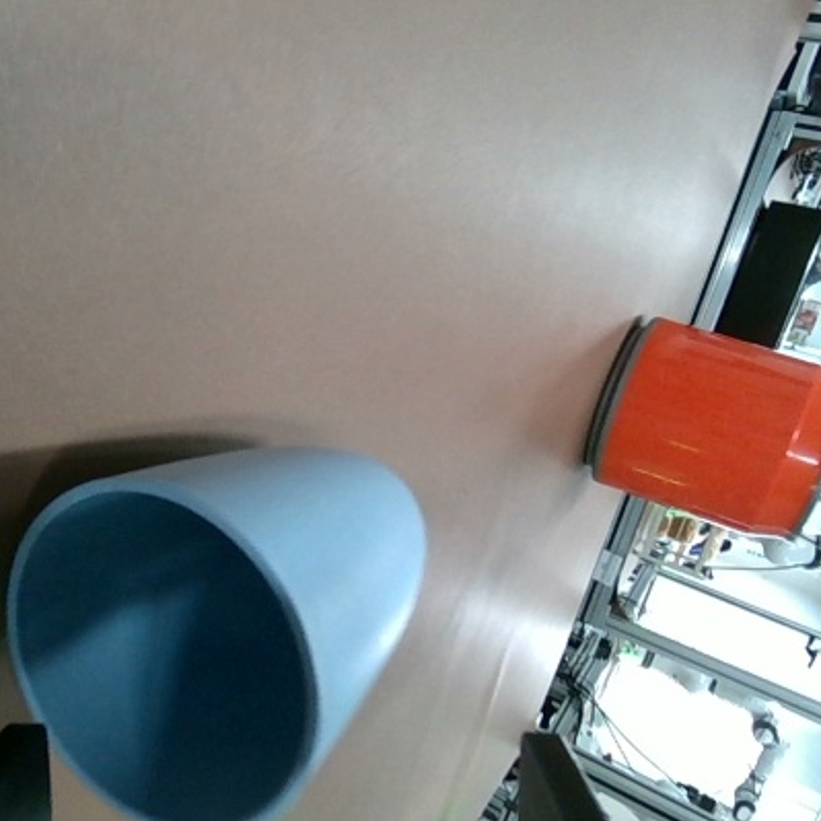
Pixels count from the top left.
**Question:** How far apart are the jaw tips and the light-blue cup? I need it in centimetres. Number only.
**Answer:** 6.3

